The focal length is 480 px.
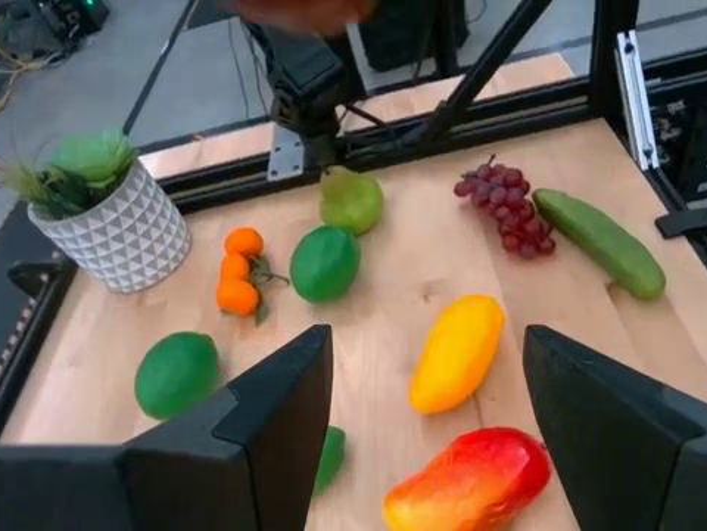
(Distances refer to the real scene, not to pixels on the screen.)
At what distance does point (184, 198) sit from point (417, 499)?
1.707ft

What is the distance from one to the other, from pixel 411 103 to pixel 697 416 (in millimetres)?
699

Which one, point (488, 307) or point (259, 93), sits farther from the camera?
point (259, 93)

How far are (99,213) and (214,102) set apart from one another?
2531 millimetres

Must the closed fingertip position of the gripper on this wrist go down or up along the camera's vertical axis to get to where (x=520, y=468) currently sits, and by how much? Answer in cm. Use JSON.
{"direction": "down", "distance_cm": 11.5}

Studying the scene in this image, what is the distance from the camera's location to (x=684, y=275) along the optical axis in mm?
414

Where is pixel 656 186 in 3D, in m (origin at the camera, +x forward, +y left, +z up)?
(0.489, -0.325, 0.085)

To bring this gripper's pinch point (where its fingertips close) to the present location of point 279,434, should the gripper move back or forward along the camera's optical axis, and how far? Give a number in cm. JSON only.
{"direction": "back", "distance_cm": 3.9}

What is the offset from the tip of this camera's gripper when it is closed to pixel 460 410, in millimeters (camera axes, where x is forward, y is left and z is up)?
(286, -73, -102)

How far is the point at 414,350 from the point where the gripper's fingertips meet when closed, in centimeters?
34.3

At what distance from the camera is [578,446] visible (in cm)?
8.0

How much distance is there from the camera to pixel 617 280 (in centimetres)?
42.1

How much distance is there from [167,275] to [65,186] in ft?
0.490

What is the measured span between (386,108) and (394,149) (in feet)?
0.433

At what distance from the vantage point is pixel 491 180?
0.499m

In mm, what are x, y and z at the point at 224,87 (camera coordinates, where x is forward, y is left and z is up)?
(2908, 764, 1061)

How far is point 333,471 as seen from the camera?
0.376 metres

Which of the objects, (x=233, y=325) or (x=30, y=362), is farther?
(x=30, y=362)

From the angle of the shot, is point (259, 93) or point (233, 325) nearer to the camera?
point (233, 325)

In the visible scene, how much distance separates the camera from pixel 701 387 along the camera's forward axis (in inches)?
13.78

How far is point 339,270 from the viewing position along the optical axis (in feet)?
1.559

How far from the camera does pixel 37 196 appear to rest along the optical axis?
51.8cm

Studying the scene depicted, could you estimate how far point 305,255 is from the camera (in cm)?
48.1

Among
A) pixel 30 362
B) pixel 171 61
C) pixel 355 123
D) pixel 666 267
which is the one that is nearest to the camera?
pixel 666 267

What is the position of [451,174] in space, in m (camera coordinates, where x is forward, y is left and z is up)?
(0.587, -0.122, 0.112)

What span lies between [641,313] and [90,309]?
24.16 inches

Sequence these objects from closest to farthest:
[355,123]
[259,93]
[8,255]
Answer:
[355,123] < [8,255] < [259,93]
